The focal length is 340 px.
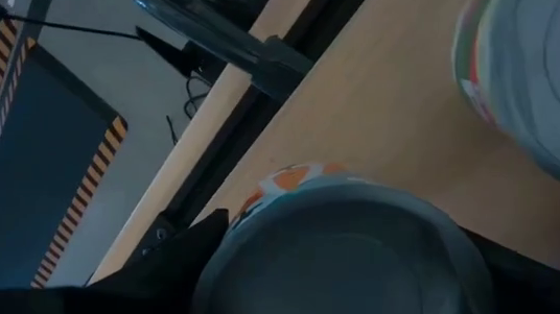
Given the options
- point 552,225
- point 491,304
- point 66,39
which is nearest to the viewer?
point 491,304

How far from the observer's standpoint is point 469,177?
0.12 m

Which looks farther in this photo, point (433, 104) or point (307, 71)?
point (307, 71)

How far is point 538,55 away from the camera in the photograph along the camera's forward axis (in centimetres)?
5.8

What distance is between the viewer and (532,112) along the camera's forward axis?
6.0 cm

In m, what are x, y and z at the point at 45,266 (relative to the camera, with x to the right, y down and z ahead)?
(-1.103, 0.518, 1.630)

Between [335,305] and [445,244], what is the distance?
0.03 m

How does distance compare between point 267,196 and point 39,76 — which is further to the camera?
point 39,76

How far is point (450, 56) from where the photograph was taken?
113mm

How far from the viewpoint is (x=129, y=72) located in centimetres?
120.3

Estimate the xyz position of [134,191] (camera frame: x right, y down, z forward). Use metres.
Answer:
(-0.560, 0.134, 1.334)

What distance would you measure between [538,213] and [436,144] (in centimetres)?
4.5

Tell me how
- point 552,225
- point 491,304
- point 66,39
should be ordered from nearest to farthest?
point 491,304, point 552,225, point 66,39

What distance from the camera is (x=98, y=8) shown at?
1.18 m

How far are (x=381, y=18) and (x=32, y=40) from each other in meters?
1.55

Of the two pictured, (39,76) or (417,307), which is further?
(39,76)

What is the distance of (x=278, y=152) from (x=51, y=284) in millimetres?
1959

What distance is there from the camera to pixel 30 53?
131.8 cm

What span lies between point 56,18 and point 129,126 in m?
0.44

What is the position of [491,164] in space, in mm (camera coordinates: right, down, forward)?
(77, 3, 117)

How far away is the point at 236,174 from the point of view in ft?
0.50

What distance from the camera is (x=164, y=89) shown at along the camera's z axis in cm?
117.6

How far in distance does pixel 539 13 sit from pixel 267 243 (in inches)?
2.71
